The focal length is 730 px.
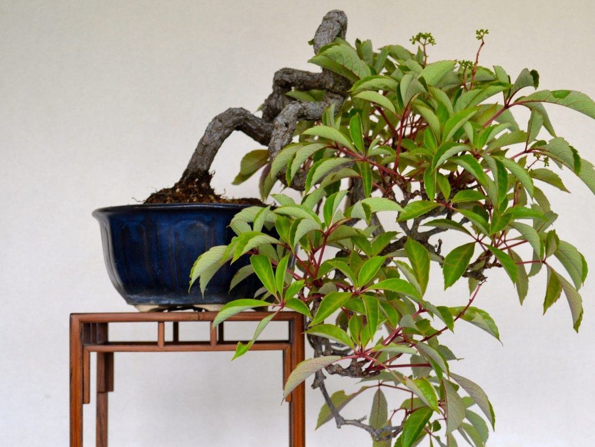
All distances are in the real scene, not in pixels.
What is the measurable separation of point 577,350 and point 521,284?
1005mm

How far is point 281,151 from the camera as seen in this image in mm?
1067

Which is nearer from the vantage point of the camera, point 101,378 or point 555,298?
point 555,298

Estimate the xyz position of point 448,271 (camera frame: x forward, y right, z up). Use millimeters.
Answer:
(934, 196, -62)

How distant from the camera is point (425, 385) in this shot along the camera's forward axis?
35.5 inches

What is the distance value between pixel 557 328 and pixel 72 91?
1.47 metres

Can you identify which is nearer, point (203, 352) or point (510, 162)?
point (510, 162)

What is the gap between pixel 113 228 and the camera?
116 centimetres

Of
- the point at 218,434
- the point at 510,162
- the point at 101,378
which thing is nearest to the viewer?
the point at 510,162

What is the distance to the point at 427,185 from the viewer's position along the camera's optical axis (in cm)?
93

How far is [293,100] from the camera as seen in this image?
1.25 m

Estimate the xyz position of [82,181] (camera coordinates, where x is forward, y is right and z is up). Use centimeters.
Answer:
(196, -57, 11)

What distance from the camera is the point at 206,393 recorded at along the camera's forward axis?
1.91 meters

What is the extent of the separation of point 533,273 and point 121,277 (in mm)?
646

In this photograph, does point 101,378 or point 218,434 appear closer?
point 101,378

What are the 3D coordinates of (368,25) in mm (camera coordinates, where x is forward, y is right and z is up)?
(2011, 197, 551)

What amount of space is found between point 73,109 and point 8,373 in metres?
0.71

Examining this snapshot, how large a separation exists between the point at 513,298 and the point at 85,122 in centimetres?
125

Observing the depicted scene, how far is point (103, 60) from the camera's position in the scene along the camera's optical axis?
6.49 ft

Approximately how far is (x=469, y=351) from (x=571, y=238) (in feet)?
1.41

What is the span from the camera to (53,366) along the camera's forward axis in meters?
1.92

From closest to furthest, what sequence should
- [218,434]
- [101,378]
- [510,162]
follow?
[510,162], [101,378], [218,434]

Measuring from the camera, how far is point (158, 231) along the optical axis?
1.13 m
